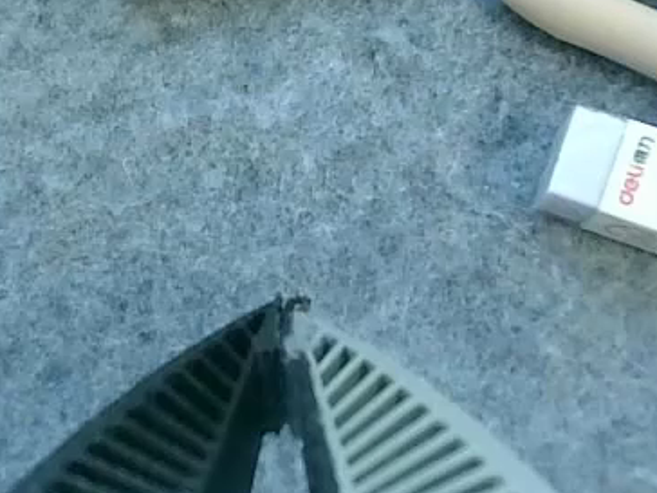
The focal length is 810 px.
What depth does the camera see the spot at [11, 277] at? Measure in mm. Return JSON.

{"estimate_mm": 153}

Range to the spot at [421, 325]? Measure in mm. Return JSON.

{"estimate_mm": 144}

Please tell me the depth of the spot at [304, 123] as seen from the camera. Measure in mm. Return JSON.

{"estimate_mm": 151}

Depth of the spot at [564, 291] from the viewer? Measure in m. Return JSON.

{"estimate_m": 0.14}

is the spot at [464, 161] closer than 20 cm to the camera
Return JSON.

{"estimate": true}

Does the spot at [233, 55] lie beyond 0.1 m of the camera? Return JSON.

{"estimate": true}

